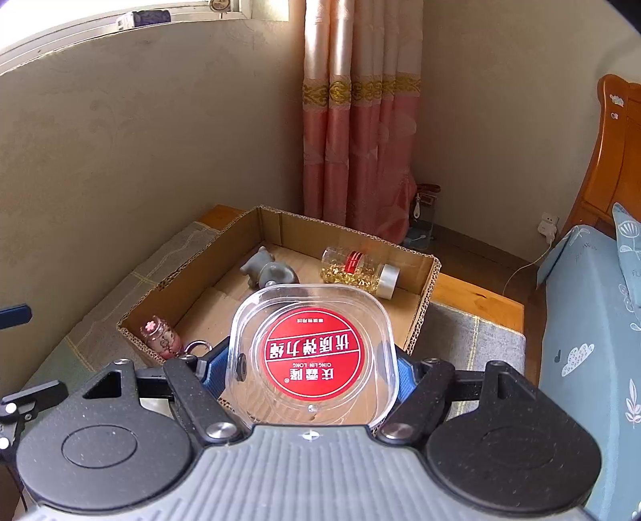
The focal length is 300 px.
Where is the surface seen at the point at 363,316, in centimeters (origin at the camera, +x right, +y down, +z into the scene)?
(2.2, 1.7, 12.2)

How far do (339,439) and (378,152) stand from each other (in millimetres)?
871

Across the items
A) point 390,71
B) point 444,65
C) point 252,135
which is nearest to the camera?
point 252,135

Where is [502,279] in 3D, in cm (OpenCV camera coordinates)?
(86.4, 2.1, 114.8)

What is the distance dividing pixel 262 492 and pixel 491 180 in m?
1.332

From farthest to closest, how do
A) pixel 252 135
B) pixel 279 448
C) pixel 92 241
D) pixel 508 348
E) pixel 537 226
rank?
pixel 537 226 > pixel 252 135 > pixel 92 241 > pixel 508 348 > pixel 279 448

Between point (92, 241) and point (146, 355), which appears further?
point (92, 241)

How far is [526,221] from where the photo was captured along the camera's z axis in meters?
1.049

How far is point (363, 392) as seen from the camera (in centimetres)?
10.3

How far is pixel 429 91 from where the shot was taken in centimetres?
95.2

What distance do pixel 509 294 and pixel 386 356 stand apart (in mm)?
1281

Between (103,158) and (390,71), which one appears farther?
(390,71)

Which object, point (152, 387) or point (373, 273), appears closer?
point (152, 387)

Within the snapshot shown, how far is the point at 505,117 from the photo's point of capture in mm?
852

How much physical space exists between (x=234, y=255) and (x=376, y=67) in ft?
1.866

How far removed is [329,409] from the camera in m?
0.099

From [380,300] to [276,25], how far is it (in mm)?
588

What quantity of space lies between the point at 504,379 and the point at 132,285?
0.454 meters

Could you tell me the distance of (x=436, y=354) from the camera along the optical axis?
0.312 m

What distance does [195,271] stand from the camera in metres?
0.330

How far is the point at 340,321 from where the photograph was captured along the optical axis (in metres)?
0.120

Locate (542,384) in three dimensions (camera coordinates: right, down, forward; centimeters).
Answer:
(67.4, 31.8, 63.3)

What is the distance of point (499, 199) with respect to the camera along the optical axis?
3.514 feet
